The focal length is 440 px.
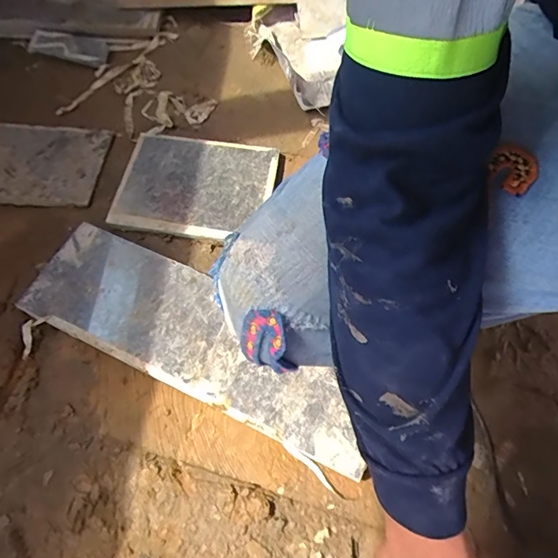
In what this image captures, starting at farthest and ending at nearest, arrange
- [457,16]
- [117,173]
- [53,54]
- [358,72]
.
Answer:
[53,54] > [117,173] > [358,72] > [457,16]

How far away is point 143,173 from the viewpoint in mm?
700

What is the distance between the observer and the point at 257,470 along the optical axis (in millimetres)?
510

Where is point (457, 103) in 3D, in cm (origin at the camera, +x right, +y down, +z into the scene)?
(8.5, -8.3, 20.8)

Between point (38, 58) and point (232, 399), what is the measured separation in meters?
0.704

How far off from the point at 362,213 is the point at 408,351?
0.081 m

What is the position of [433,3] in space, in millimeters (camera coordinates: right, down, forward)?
(64, -115, 183)

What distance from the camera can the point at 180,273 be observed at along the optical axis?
60.6 centimetres

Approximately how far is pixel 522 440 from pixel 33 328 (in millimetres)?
637

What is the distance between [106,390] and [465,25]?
1.732 feet

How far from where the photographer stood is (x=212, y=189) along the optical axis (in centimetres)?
69.4

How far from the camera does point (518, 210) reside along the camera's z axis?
0.944ft

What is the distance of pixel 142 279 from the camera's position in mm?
600

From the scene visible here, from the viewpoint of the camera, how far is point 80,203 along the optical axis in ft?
2.261

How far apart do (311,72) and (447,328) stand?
0.707m

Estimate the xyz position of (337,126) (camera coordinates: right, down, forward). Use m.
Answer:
(0.031, -0.080, 0.231)

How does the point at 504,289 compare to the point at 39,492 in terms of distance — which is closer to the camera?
the point at 504,289

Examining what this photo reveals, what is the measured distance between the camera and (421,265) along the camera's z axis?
231 mm

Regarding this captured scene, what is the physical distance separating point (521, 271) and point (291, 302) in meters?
0.153

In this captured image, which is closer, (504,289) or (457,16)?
(457,16)

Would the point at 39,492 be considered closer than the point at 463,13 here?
No

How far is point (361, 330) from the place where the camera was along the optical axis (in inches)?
9.96

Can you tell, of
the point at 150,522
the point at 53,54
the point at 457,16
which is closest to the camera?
the point at 457,16
